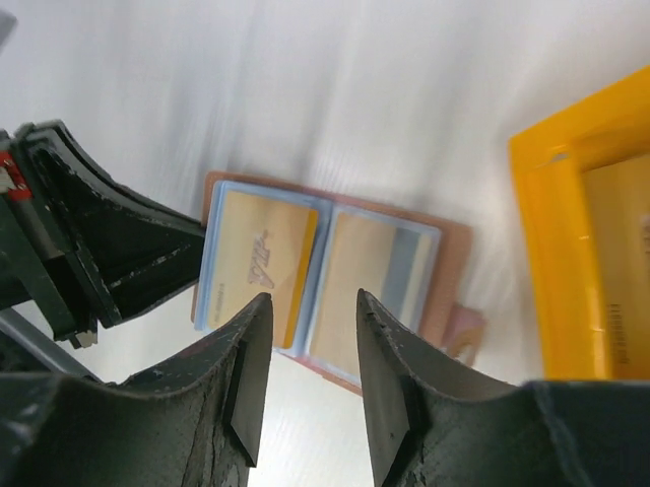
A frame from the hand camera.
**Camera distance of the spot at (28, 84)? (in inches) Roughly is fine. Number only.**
14

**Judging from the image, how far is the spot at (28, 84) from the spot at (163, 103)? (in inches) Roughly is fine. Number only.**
7

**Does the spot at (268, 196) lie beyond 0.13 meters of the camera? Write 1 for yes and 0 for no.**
1

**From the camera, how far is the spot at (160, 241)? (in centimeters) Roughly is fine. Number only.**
22

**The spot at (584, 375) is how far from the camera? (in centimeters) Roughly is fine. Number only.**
14

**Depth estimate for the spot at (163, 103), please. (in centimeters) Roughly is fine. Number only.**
28

